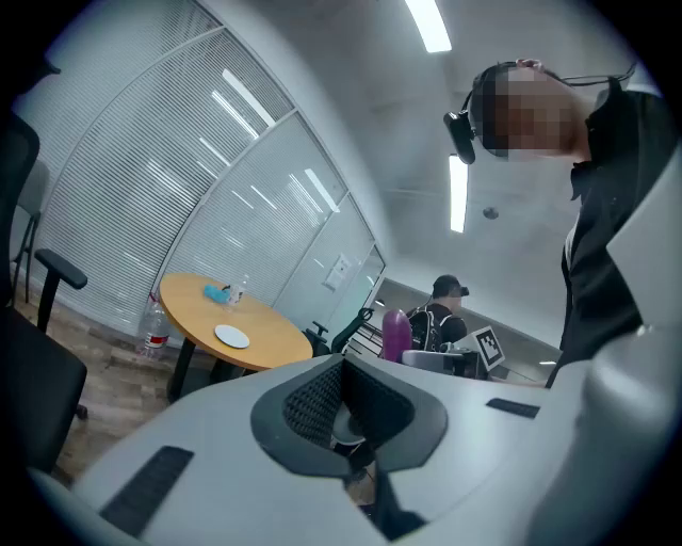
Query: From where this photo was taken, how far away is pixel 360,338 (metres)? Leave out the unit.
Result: 3.664
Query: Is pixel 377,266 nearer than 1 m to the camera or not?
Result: no
